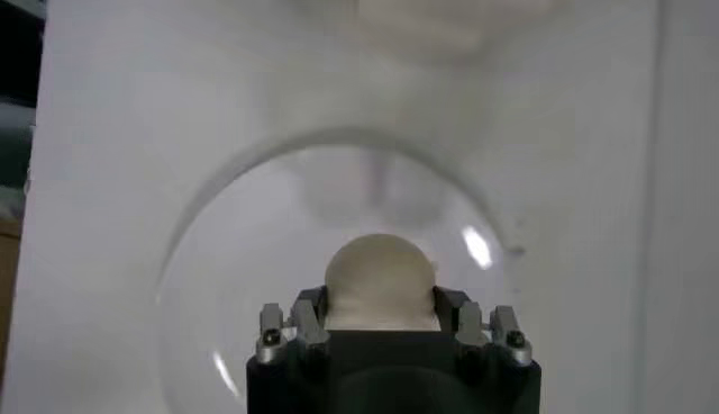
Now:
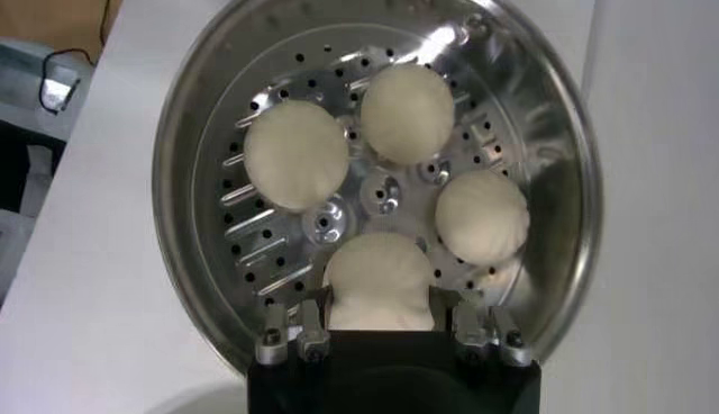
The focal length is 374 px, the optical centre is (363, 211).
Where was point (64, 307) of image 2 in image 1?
[110, 54]
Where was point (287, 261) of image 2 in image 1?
out of view
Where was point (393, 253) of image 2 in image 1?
moved
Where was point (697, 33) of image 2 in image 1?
out of view
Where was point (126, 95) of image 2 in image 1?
out of view
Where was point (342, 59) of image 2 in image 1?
out of view
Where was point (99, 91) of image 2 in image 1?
out of view
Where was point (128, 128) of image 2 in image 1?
out of view
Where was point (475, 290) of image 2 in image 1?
out of view
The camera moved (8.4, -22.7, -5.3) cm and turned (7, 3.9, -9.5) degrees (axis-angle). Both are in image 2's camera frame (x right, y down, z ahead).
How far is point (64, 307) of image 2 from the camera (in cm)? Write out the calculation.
Match in image 1: (110, 54)
Lens distortion: small
Corrected for the turn = (110, 54) rotated by (-7, -3.9, 9.5) degrees = (111, 59)
Disparity in y = 59 - 307 = -248 px
Pixels from centre = 59 - 211 = -152 px
Depth = (focal length * move down - pixels from centre * move ahead) / disparity = (374 * (-22.7) - (-152) * (-5.3)) / (-248) = (-8489.8 - 805.6) / (-248) = -9295.4 / (-248) = 37.5 cm
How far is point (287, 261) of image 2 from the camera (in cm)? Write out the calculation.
Match in image 1: out of view, so can't triangulate
Depth by eye ≈ 28.0 cm
